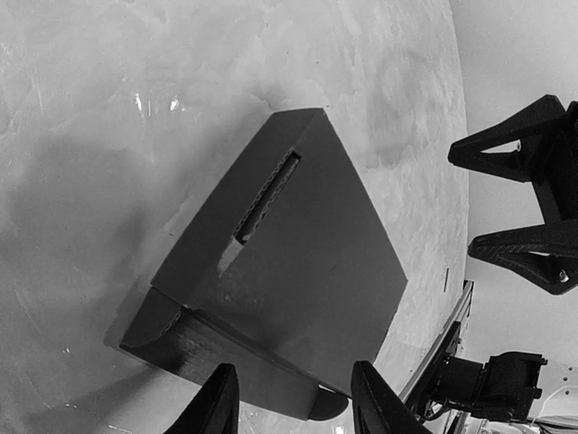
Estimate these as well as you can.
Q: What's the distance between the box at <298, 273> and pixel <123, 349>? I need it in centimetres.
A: 6.4
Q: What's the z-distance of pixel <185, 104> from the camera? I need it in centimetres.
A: 9.6
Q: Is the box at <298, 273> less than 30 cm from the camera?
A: Yep.
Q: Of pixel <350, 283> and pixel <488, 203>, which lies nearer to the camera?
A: pixel <350, 283>
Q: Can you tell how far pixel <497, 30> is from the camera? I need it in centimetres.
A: 33.9
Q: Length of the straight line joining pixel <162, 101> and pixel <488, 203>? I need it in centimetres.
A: 50.4
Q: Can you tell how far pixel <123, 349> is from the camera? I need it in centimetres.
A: 8.6
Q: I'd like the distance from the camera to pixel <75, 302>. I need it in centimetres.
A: 7.5
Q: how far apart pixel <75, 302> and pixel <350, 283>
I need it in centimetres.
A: 10.3
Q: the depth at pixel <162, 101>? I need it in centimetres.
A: 9.0
